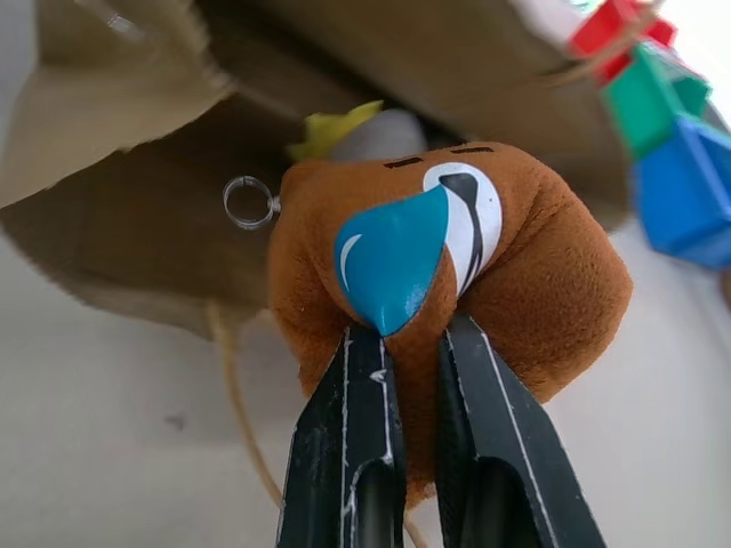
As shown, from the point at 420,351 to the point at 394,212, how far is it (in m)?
0.03

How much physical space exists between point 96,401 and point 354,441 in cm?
14.6

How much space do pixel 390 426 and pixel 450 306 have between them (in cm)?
2.7

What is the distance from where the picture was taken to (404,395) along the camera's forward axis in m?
0.08

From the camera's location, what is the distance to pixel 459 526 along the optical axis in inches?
2.59

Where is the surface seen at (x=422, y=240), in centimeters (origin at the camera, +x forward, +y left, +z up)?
(8.2, -1.1, 0.6)

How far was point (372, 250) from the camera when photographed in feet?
0.28

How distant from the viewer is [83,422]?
0.533ft

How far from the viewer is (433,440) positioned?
0.08m

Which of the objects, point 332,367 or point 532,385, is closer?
point 332,367

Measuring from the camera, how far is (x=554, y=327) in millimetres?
96

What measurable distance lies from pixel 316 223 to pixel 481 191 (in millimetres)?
35

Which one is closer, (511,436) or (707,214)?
(511,436)

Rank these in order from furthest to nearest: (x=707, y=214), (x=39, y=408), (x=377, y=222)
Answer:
(x=707, y=214), (x=39, y=408), (x=377, y=222)

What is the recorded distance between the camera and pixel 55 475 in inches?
6.02

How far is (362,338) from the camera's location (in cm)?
7.8

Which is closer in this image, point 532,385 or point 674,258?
point 532,385

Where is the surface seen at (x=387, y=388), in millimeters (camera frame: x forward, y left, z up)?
(66, -4, -17)

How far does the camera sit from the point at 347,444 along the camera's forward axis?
0.06m

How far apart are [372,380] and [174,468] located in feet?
0.45

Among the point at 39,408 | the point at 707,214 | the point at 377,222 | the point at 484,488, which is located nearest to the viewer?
the point at 484,488

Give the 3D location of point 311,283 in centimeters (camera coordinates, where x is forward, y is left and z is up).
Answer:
(9.6, 1.0, -0.2)
